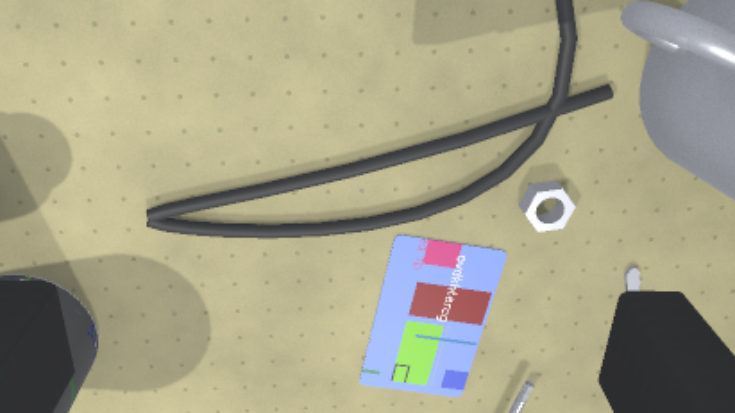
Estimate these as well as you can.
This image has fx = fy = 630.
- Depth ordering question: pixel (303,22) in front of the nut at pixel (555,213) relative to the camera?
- yes
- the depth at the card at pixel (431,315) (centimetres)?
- About 31 cm from the camera.
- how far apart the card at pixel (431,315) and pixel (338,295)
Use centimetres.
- approx 5 cm
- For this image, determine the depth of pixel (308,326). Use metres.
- About 0.31 m from the camera.
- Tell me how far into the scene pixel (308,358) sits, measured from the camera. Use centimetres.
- 32 cm.
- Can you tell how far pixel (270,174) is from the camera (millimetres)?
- I'd say 274 mm.
